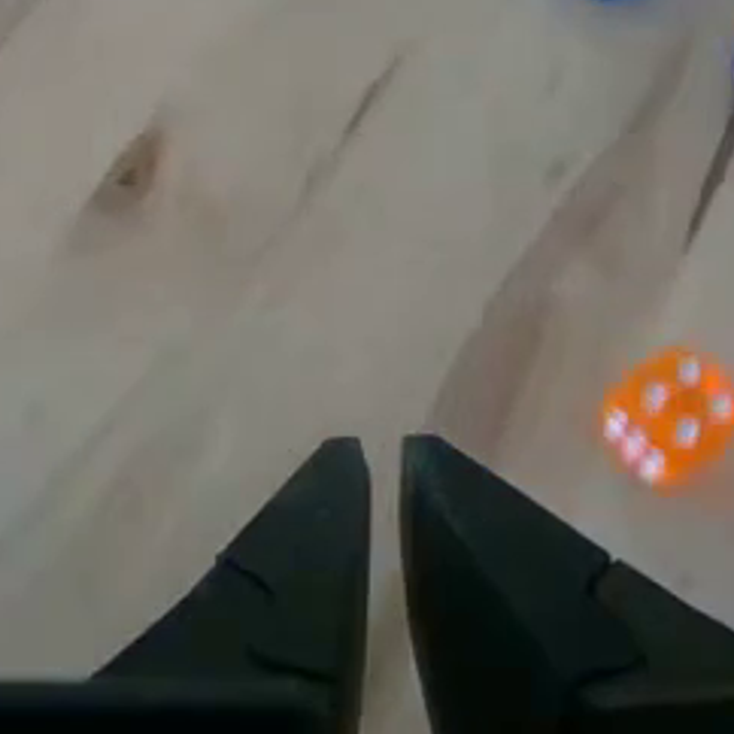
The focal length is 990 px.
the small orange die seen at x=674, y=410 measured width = 0.7 inches
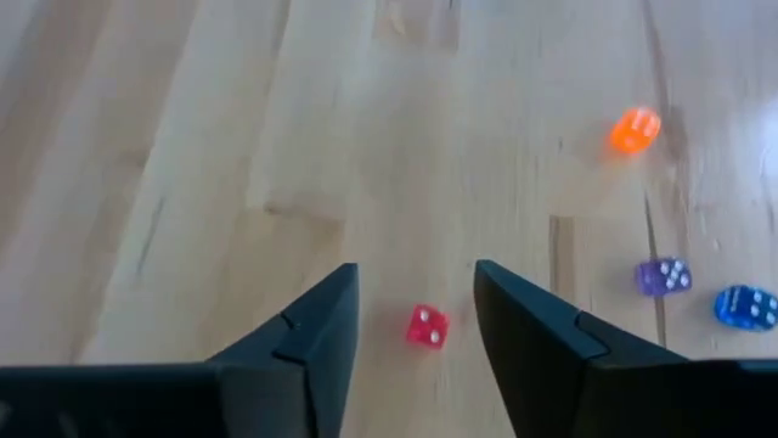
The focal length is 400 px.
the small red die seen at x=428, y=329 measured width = 0.5 inches
